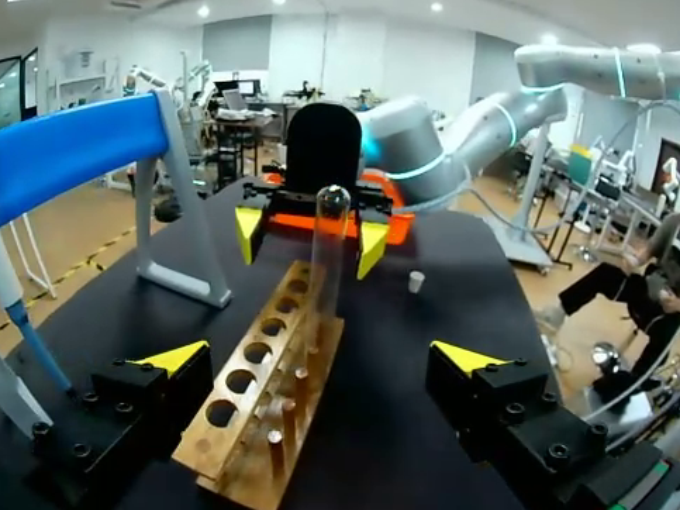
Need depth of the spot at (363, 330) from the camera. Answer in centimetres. 37cm
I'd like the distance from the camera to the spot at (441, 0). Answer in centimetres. 271cm
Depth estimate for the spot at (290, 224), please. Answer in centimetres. 58cm
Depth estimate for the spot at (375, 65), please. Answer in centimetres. 431cm
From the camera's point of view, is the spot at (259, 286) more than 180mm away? yes
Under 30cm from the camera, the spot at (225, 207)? no
